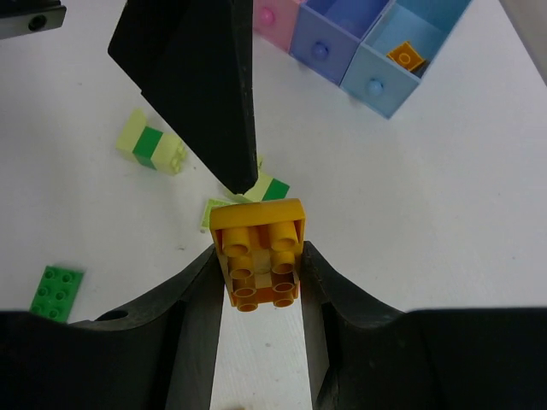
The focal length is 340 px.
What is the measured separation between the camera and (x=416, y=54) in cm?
38.1

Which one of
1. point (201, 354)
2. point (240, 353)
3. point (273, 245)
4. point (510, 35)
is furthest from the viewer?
point (510, 35)

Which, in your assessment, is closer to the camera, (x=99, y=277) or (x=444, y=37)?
(x=99, y=277)

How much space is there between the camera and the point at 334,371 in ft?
0.190

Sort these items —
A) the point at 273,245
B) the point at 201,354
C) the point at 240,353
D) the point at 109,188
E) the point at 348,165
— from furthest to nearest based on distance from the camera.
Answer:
1. the point at 348,165
2. the point at 109,188
3. the point at 240,353
4. the point at 273,245
5. the point at 201,354

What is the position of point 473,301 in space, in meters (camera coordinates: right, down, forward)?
(0.215, 0.101, 0.362)

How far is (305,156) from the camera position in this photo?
15.10 inches

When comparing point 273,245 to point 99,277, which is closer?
point 273,245

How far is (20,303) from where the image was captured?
1.016 ft

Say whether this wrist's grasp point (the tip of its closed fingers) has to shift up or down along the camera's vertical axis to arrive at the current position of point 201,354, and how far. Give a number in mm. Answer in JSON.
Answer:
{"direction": "down", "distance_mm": 23}

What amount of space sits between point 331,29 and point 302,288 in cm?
31.0

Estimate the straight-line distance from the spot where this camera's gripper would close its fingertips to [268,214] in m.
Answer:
0.038

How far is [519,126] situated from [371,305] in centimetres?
47.4

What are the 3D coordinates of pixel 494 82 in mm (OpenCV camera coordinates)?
(293, -167, 445)

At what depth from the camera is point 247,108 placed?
122 millimetres

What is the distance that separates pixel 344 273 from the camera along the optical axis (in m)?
0.353

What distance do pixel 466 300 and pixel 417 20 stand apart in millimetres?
364

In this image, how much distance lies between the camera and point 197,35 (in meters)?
0.112

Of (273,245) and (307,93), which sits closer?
(273,245)

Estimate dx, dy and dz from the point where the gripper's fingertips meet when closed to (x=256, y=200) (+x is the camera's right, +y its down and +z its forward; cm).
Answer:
(-1.3, -2.6, 18.1)

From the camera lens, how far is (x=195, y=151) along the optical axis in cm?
14.1

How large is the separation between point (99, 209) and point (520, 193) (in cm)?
48.1

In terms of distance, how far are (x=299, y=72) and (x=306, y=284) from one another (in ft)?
1.168

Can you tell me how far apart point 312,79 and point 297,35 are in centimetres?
5.3

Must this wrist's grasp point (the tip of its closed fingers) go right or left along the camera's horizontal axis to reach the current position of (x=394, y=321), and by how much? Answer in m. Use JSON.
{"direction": "right", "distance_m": 0.019}

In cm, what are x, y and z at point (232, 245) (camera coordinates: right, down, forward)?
(-1.5, 1.3, 11.7)

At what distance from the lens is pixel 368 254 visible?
362mm
